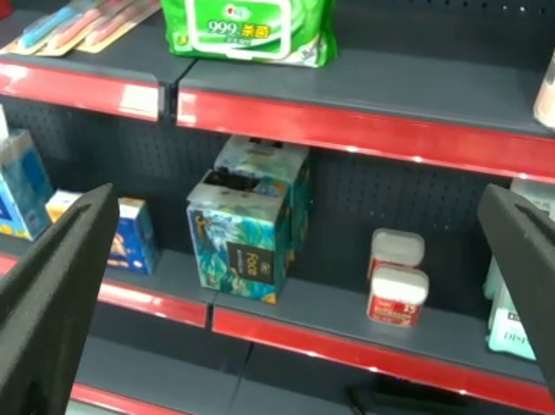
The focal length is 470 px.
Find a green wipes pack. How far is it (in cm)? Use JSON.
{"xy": [245, 3], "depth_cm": 49.3}
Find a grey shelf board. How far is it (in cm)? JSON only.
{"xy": [137, 59], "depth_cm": 55.0}
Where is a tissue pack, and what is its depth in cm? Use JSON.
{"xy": [133, 252], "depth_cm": 77.5}
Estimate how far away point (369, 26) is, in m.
0.62
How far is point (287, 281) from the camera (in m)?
0.81
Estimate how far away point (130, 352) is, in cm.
107.0
